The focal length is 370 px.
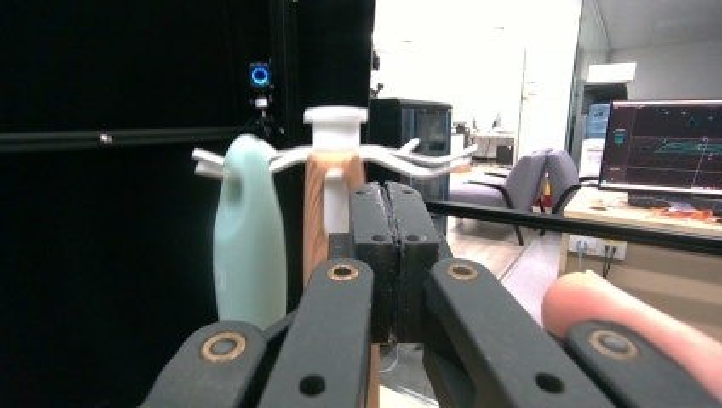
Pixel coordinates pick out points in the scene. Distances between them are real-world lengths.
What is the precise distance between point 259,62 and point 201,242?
655 mm

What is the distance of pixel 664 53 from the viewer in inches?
150.11

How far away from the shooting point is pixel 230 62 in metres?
1.230

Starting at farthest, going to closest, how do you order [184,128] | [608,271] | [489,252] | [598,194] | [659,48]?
1. [659,48]
2. [489,252]
3. [598,194]
4. [608,271]
5. [184,128]

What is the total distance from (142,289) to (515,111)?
13.250 feet

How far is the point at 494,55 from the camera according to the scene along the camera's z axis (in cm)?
409.3

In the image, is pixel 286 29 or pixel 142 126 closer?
pixel 142 126

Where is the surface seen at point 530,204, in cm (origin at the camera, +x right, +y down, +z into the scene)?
(154.1, 1.1, 333.5)

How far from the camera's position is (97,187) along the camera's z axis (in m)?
0.960

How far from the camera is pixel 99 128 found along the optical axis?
0.943m

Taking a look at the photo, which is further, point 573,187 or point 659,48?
point 659,48

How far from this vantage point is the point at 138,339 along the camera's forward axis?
43.27 inches

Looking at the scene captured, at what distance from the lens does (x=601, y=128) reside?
3.635m

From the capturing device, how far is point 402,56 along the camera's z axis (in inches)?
176.09

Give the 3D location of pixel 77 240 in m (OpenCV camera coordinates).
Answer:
(-0.726, 0.095, 0.944)

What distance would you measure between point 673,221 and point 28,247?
1.773 metres

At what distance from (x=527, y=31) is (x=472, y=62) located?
619 mm

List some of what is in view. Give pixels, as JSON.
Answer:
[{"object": "mint handle", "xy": [247, 247]}, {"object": "wooden handle", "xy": [320, 204]}]
